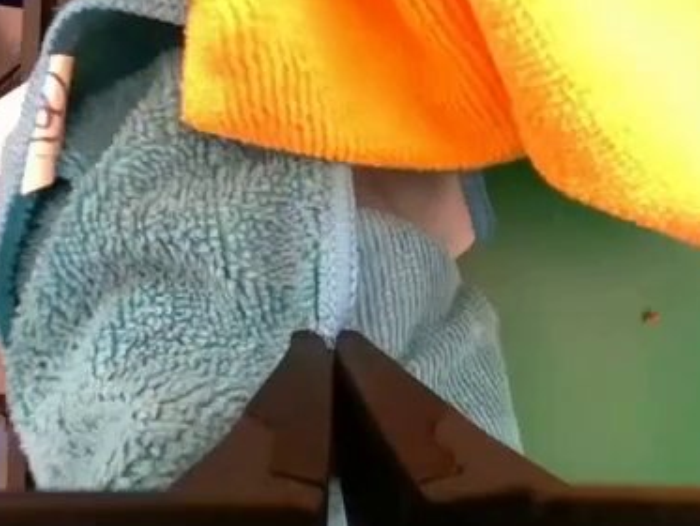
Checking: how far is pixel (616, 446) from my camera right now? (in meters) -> approximately 0.190 m
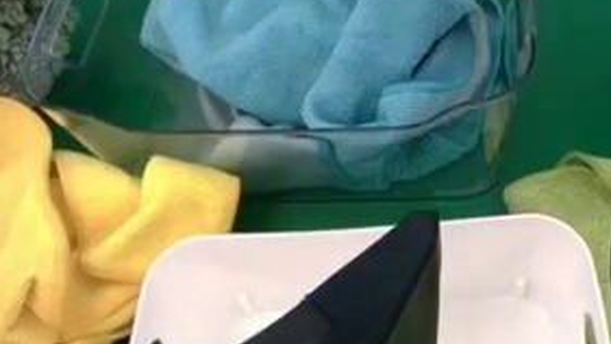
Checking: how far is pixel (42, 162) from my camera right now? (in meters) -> approximately 0.400 m
